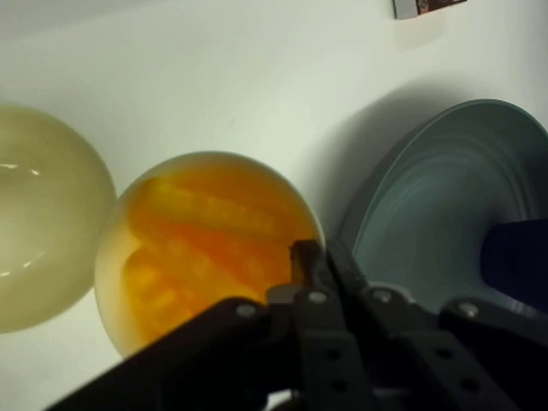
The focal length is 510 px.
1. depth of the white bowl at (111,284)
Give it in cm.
16.4 cm
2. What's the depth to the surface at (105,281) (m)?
0.165 m
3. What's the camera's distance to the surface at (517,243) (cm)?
38.8 cm
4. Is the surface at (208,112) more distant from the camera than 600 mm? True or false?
false
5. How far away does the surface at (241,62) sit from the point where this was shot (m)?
0.270 m
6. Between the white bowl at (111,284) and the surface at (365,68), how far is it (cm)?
22.4 cm
